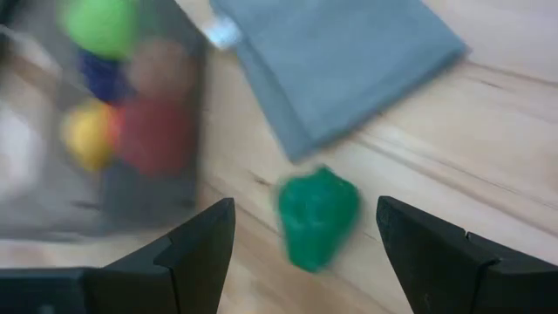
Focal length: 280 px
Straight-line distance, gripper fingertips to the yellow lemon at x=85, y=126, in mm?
229 mm
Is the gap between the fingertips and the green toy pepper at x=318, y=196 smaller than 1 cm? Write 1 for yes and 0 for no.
0
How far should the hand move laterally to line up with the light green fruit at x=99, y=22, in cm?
14.6 cm to the left
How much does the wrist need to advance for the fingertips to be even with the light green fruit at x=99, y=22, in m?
0.135 m
